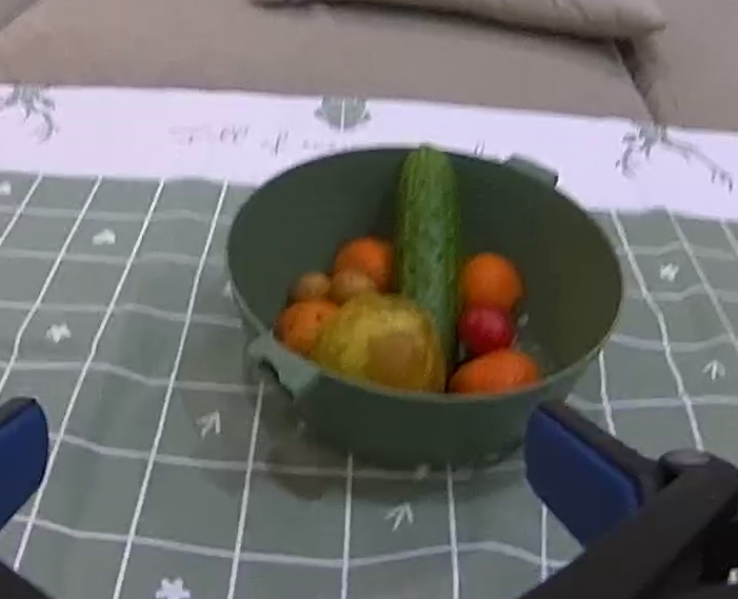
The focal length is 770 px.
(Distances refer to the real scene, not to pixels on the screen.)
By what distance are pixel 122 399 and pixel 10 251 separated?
0.161 m

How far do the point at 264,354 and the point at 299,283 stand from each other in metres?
0.124

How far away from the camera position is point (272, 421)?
1.297ft

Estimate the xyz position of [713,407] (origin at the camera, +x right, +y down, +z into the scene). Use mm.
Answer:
(197, 65, 419)

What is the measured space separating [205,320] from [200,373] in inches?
1.60

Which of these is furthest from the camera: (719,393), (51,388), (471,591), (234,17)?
(234,17)

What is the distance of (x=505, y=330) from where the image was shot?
0.400 m

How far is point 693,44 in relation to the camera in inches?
33.41

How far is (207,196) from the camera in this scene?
21.59 inches

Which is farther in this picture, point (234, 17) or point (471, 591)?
point (234, 17)

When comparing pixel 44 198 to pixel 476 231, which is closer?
pixel 476 231

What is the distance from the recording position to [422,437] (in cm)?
33.3

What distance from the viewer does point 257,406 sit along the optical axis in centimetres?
40.3

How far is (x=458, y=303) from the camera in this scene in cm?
41.6

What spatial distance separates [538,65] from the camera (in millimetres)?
768

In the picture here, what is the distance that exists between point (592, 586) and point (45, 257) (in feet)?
1.553

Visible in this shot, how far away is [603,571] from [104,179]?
54.4cm

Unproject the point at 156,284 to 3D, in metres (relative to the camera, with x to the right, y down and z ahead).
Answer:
(-0.127, -0.008, 0.463)

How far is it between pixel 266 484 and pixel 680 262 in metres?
0.331

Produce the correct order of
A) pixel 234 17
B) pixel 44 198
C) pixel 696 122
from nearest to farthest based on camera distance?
1. pixel 44 198
2. pixel 696 122
3. pixel 234 17

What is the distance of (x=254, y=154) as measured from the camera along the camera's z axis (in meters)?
0.597

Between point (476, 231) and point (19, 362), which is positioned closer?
point (19, 362)

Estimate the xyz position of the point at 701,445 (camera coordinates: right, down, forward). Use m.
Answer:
(0.181, 0.082, 0.398)
